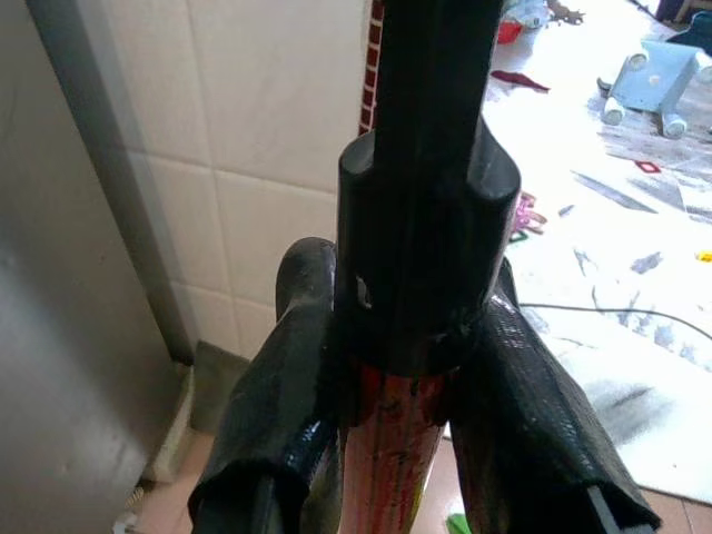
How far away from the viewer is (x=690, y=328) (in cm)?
109.8

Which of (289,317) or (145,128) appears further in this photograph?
(145,128)

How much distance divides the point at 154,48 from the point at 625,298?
45.84 inches

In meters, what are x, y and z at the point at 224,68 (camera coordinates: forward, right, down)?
(0.472, -0.139, -0.204)

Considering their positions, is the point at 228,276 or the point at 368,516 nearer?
the point at 368,516

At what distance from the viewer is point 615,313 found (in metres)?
1.115

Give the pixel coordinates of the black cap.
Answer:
(427, 221)

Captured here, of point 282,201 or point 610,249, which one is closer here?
point 282,201

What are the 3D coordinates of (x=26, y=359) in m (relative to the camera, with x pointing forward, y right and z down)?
(0.443, -0.323, 0.093)

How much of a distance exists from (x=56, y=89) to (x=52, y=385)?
302 mm

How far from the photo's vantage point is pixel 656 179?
62.07 inches

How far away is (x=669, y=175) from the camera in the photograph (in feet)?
5.276

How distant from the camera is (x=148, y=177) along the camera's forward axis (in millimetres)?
607

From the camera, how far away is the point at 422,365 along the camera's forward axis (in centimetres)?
6.8

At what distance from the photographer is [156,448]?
0.740 meters

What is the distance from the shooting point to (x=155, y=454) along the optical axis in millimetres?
738

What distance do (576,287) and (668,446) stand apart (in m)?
0.410

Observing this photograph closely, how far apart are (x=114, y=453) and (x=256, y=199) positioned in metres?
0.407
